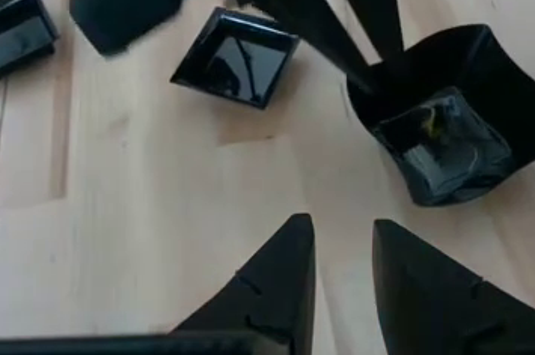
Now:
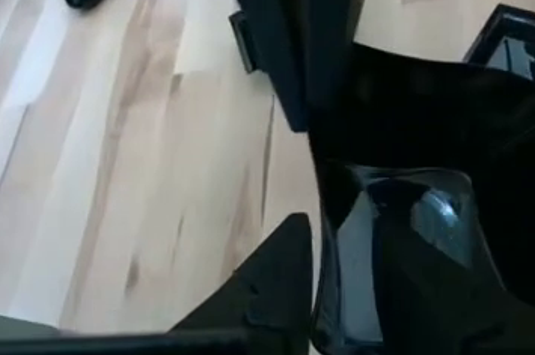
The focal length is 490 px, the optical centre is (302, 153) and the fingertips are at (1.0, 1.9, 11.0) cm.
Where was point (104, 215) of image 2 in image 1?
out of view
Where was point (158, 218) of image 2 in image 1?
out of view
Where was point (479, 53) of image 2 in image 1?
[202, 51]
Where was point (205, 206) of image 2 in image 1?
out of view
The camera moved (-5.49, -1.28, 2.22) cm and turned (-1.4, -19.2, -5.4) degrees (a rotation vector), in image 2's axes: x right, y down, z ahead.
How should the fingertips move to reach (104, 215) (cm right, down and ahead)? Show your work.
Same point in image 1: out of view, so can't triangulate
Estimated depth ≈ 32.7 cm
Right of the camera = (x - centre x) × depth / focal length = (104 - 302) × 32.7 / 490 = -13.2 cm
Down from the camera = (y - centre y) × depth / focal length = (215 - 153) × 32.7 / 490 = 4.1 cm
From the fingertips = (right, down, depth) - fingertips = (-13.2, 4.1, 32.7) - (1.0, 1.9, 11.0) = (-14.2, 2.2, 21.7) cm
Is that point where the fingertips would close? no
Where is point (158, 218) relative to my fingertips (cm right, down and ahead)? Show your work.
Same point in image 1: out of view, so can't triangulate
Estimated depth ≈ 31.1 cm
Right of the camera = (x - centre x) × depth / focal length = (158 - 302) × 31.1 / 490 = -9.1 cm
Down from the camera = (y - centre y) × depth / focal length = (218 - 153) × 31.1 / 490 = 4.1 cm
From the fingertips = (right, down, depth) - fingertips = (-9.1, 4.1, 31.1) - (1.0, 1.9, 11.0) = (-10.1, 2.2, 20.1) cm
Is that point where the fingertips would close? no
